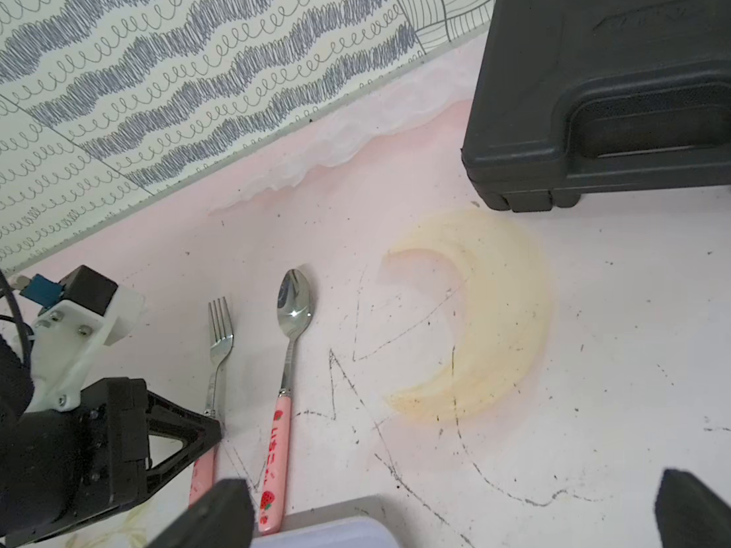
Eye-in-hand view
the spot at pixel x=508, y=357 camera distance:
27.4 cm
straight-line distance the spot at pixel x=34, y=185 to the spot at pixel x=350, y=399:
55.3 cm
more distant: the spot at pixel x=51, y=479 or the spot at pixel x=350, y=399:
The spot at pixel x=350, y=399
